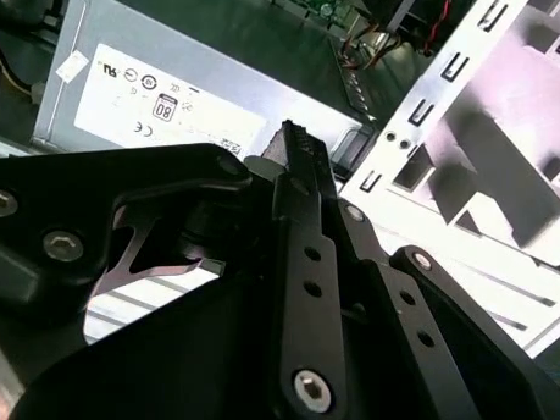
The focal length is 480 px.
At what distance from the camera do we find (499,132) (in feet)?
1.154

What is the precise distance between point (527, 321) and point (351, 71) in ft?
1.241

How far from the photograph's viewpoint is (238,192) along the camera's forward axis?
4.35 inches

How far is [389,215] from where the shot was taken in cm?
43.7

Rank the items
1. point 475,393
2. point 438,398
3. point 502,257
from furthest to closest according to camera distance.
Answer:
point 502,257 > point 475,393 > point 438,398

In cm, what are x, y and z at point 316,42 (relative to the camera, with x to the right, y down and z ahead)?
(2.3, -10.5, 29.7)

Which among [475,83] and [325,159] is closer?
[325,159]

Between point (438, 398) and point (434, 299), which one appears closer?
point (438, 398)

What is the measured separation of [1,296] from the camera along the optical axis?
0.227 feet

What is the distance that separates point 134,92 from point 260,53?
2.40 inches

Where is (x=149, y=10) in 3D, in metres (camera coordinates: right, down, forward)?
(-0.054, -0.083, 0.194)

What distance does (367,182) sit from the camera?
21.8 centimetres

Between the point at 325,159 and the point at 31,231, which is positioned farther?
the point at 325,159

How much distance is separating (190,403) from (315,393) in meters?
0.017

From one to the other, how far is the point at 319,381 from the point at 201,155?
0.202ft

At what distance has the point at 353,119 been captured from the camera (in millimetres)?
215

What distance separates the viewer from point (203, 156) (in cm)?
11.1

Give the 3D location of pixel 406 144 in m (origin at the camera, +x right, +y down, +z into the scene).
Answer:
(0.054, -0.028, 0.206)

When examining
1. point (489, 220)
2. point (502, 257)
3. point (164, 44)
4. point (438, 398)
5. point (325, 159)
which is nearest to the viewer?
point (438, 398)

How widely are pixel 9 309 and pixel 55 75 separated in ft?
0.531

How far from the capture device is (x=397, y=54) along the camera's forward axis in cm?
27.1

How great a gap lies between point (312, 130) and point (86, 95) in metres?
0.102

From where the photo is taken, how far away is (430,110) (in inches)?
7.74
